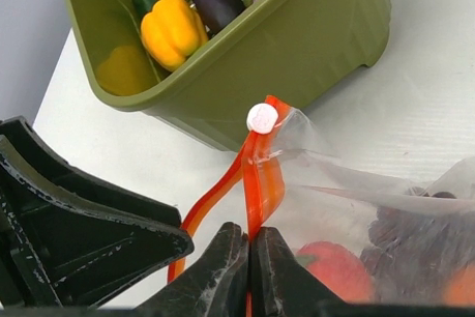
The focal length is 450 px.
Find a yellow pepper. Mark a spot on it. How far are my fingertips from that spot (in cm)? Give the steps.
Where the fingertips would meet: at (249, 234), depth ≈ 14.9 cm
Yellow pepper: at (174, 29), depth ≈ 48.8 cm
Ahead = object depth − fingertip depth = 48.8 − 14.9 = 33.9 cm
Right of the fingertips ≈ -8.8 cm
Down from the fingertips ≈ -18.3 cm
Total distance = √(ahead² + right² + down²) = √(33.9² + (-8.8)² + (-18.3)²) = 39.5 cm
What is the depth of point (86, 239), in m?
0.230
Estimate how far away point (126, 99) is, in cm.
35.4
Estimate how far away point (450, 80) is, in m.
0.402
